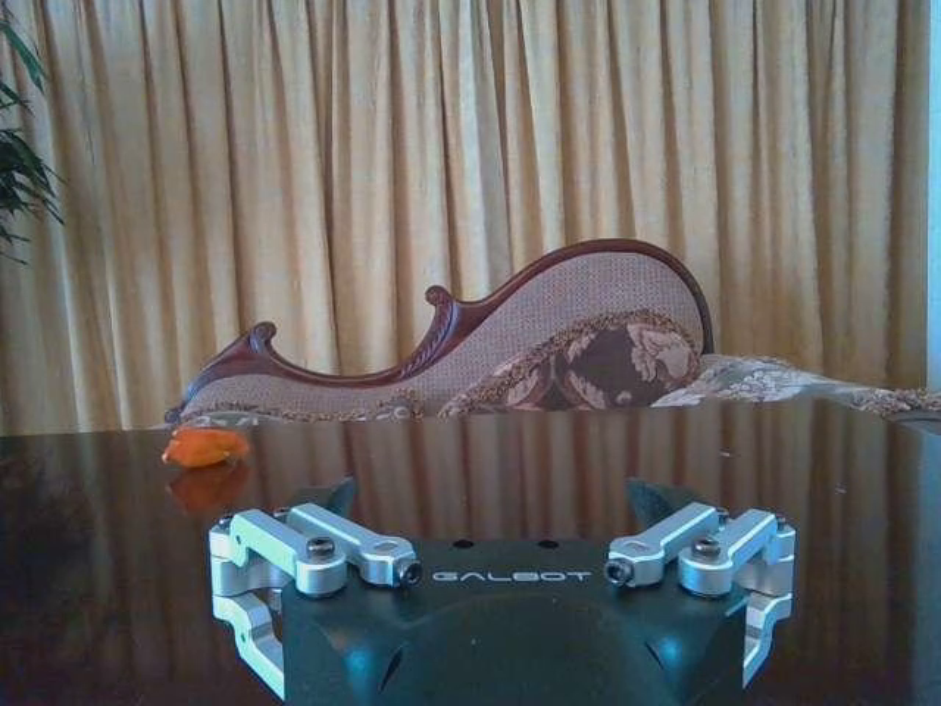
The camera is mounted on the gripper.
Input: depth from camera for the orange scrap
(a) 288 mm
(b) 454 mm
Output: (b) 454 mm
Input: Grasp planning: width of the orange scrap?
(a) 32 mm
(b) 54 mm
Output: (a) 32 mm
